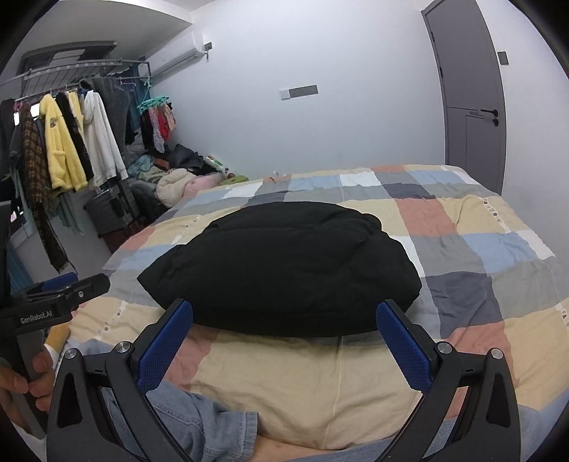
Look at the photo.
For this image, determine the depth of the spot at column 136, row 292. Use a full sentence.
Looking through the camera, the spot at column 136, row 292 is about 50.0 cm away.
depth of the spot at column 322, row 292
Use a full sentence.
The estimated depth of the spot at column 322, row 292 from the camera is 27.5 cm.
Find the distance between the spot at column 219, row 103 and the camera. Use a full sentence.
Relative to the camera, the spot at column 219, row 103 sits at a depth of 161.4 cm.
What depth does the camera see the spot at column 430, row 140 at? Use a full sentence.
Measured from the camera, the spot at column 430, row 140 is 145.4 cm away.
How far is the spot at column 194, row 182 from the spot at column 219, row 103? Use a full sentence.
The direct distance between the spot at column 194, row 182 and the spot at column 219, row 103 works out to 75.1 cm.
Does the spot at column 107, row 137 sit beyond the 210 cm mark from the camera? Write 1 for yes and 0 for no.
0
